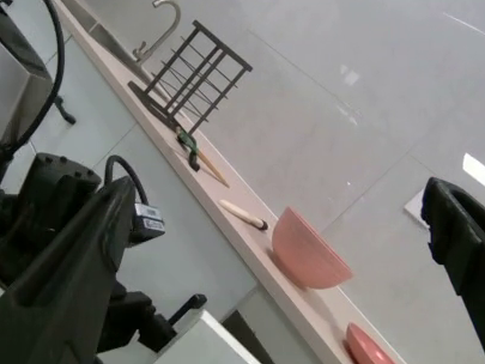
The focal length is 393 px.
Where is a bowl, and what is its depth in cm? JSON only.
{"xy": [310, 257], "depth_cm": 55.8}
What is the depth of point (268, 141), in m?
1.342
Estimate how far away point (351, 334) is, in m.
0.523
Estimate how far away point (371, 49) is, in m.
1.276
